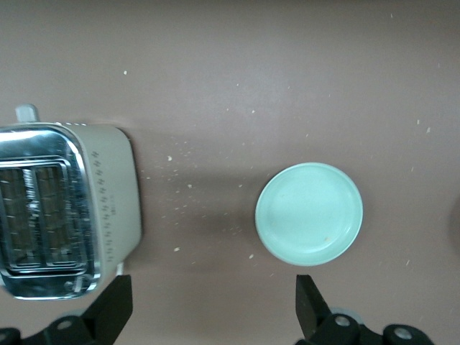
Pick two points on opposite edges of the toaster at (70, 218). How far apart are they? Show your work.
True span ≈ 24.3 cm
Edges: (70, 123), (70, 297)
Apparent span = 297 − 123 = 174 px
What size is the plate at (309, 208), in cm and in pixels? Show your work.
True span ≈ 20.3 cm
Edges: (271, 252), (347, 176)
Apparent span = √((347 − 271)² + (252 − 176)²) = 107 px
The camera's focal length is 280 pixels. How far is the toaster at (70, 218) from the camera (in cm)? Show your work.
Depth = focal length × true span ÷ apparent span = 280 × 24.3 ÷ 174 = 39.1 cm
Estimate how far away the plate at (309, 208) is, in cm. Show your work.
Depth = focal length × true span ÷ apparent span = 280 × 20.3 ÷ 107 = 53.1 cm
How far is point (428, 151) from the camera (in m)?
0.52
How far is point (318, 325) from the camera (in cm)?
11.2
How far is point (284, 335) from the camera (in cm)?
59.1
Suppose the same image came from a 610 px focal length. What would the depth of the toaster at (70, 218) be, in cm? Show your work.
Depth = focal length × true span ÷ apparent span = 610 × 24.3 ÷ 174 = 85.2 cm
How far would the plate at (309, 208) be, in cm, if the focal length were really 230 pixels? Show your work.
Depth = focal length × true span ÷ apparent span = 230 × 20.3 ÷ 107 = 43.6 cm
